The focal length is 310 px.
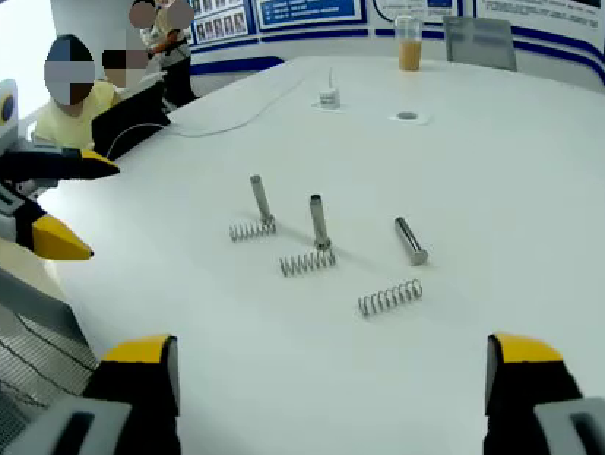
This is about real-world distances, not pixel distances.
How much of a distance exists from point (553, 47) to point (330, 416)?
7.441 ft

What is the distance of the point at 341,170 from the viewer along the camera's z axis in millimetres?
412

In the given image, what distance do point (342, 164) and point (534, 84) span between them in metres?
0.731

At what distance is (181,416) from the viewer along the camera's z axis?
19.0 centimetres

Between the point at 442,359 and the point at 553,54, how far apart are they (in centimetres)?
218.9

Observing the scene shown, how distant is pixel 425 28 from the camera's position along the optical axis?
1727 millimetres

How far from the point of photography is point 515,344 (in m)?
0.077

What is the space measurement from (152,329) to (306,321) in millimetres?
147

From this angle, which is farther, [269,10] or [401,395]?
[269,10]

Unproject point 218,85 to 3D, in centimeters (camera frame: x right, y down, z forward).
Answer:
(-111.7, -177.7, 354.4)

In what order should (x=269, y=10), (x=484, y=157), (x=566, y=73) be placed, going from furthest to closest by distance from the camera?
(x=269, y=10), (x=566, y=73), (x=484, y=157)

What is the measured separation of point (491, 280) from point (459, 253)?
4.3cm

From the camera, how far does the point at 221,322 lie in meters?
0.255

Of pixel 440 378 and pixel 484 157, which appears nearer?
pixel 440 378

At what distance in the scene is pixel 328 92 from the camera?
580mm

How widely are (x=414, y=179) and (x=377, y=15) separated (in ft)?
7.158

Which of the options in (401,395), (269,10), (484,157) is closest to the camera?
(401,395)

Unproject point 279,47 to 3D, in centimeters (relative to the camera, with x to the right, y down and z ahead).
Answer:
(-25.8, -173.0, 262.2)

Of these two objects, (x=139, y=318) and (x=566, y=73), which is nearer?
(x=139, y=318)

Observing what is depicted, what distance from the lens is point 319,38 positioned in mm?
2312

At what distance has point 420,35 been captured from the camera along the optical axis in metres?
0.738

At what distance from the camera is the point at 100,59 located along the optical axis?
10.719 feet

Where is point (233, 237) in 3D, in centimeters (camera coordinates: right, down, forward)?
(-7.7, 1.2, 33.7)
